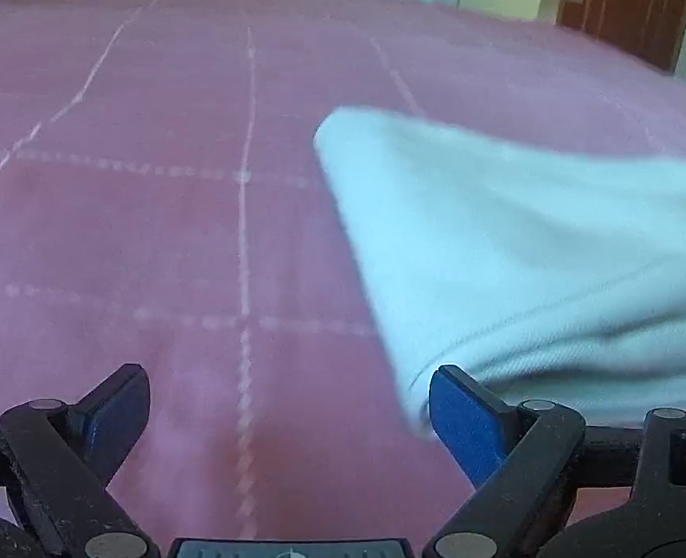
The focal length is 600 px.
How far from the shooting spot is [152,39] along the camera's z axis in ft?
2.204

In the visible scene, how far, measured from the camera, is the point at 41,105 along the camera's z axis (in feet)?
1.449

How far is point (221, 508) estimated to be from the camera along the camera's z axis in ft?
0.573

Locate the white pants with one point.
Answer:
[572, 256]

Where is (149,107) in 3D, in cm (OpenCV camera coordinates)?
(-16.0, -14.1, 47.0)

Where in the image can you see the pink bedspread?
(53, 200)

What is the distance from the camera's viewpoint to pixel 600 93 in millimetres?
846

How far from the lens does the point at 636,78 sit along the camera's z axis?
1.015 metres

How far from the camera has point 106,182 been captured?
0.346 meters

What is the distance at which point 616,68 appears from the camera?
1.074 meters

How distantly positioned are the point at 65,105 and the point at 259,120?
0.166 meters

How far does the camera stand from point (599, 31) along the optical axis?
2650 millimetres

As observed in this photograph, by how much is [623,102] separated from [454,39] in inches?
12.62

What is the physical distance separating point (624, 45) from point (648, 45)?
17.2 centimetres

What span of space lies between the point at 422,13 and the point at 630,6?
211.4 cm

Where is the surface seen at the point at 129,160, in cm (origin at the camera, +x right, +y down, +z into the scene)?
(-14.1, -7.8, 37.9)
